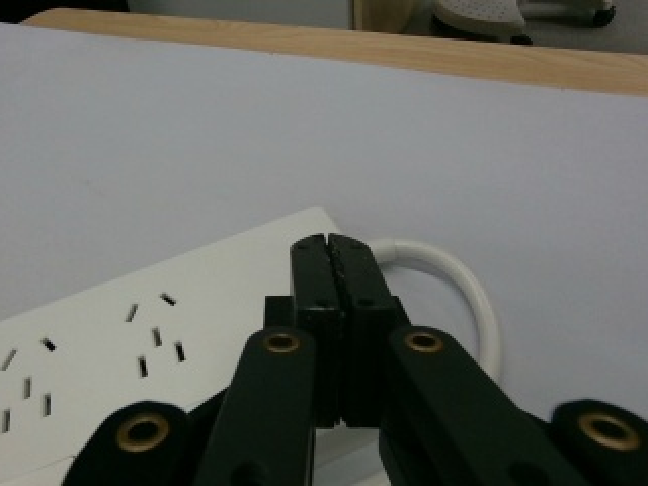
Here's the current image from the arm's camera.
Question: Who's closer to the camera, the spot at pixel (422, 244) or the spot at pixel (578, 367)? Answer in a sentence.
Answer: The spot at pixel (578, 367) is nearer the lens.

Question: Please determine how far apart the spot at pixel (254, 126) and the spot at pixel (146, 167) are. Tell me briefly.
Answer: Straight line: 69 mm.

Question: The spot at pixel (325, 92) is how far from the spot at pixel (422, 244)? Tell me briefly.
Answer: Best guess: 151 mm.

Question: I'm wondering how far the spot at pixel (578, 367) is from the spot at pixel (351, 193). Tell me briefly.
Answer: Somewhere around 119 mm.

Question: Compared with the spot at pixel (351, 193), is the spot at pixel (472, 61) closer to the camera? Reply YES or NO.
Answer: NO

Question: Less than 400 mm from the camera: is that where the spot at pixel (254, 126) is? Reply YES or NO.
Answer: YES

